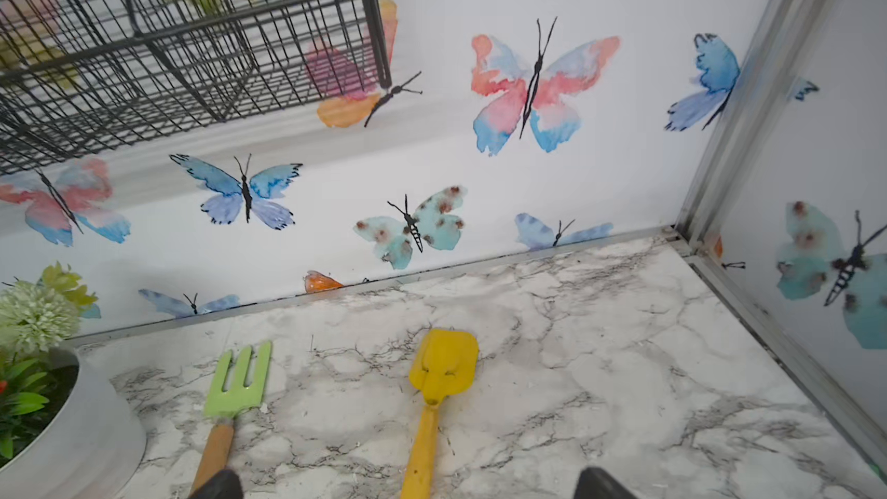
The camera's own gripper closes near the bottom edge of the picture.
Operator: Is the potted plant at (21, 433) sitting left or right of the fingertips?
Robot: left
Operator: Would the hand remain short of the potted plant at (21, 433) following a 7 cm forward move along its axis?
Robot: yes
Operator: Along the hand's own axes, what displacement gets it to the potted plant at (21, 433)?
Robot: 30.8 cm left; 13.4 cm down; 14.0 cm forward
